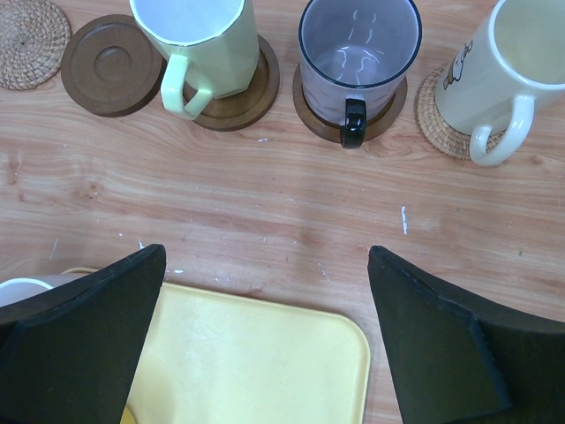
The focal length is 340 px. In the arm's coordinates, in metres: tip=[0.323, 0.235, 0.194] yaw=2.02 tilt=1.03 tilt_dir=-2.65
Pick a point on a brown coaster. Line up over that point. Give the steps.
Brown coaster: at (112, 70)
Going straight down, the gripper lands at: (287, 261)
Offset right in the picture ≈ -0.182 m
Offset up in the picture ≈ 0.196 m
Picture right, in the arm's axes = (cos(yaw), sin(yaw)) = (cos(2.02), sin(2.02)) = (-0.434, 0.901)
Picture up, in the arm's axes = (-sin(yaw), cos(yaw)) = (-0.901, -0.434)
Move = offset right · picture right + offset up · picture up = -0.182 · (-0.434, 0.901) + 0.196 · (-0.901, -0.434) = (-0.098, -0.249) m
Target = tip + move = (0.323, 0.235) + (-0.098, -0.249) = (0.225, -0.014) m
Length of the move = √((-0.098)² + (-0.249)²) = 0.268 m
Already lined up (within 0.02 m)? 0.268 ≥ 0.02, so no
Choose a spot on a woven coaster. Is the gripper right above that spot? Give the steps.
Woven coaster: at (33, 26)
Going straight down, the gripper lands at: (287, 261)
Offset right in the picture ≈ -0.276 m
Offset up in the picture ≈ 0.253 m
Picture right, in the arm's axes = (cos(yaw), sin(yaw)) = (cos(2.02), sin(2.02)) = (-0.434, 0.901)
Picture up, in the arm's axes = (-sin(yaw), cos(yaw)) = (-0.901, -0.434)
Move = offset right · picture right + offset up · picture up = -0.276 · (-0.434, 0.901) + 0.253 · (-0.901, -0.434) = (-0.108, -0.358) m
Target = tip + move = (0.323, 0.235) + (-0.108, -0.358) = (0.215, -0.123) m
Length of the move = √((-0.108)² + (-0.358)²) = 0.374 m
Lined up (within 0.02 m)? 0.374 ≥ 0.02, so no
